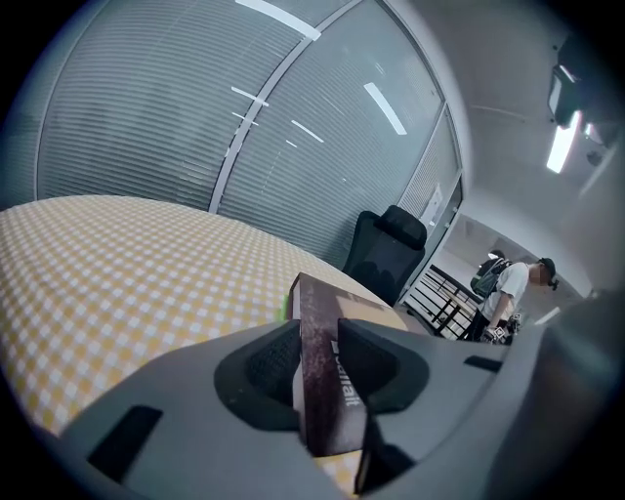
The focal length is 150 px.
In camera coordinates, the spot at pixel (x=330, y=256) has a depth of 983 millimeters.
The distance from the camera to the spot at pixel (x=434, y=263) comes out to 2430 millimeters.
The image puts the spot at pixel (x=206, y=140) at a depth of 386 millimeters.
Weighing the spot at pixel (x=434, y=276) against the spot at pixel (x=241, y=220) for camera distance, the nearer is the spot at pixel (x=241, y=220).
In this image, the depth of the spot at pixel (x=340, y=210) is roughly 831 millimeters.
